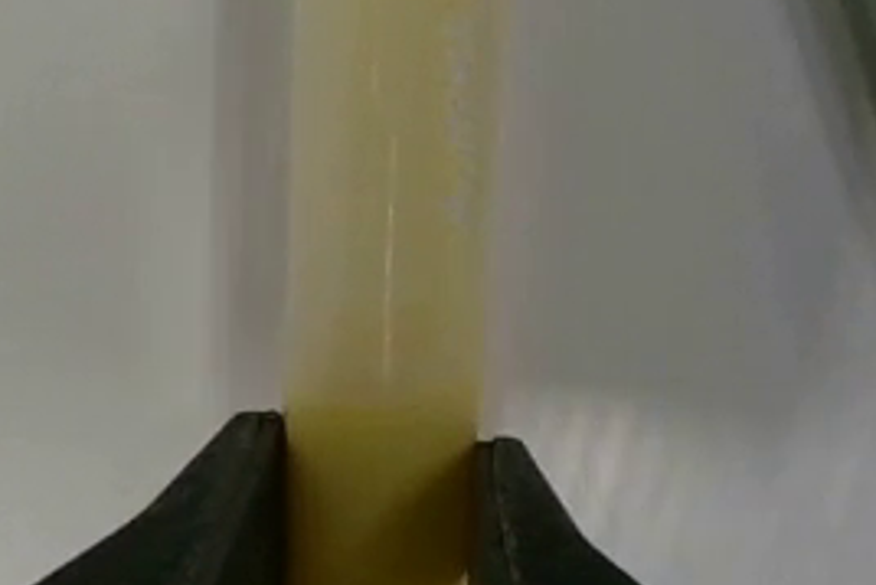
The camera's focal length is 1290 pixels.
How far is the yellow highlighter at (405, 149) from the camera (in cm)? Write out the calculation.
Real size: about 2.2 cm
Edges: (291, 147), (490, 151)
Apparent size = sqrt((490 - 291)^2 + (151 - 147)^2) = 199 px
Distance from the camera = focal length * real size / apparent size = 1290 * 2.2 / 199 = 14.3 cm
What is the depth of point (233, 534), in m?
0.108
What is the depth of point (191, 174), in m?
0.162
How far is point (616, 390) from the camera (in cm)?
16.3
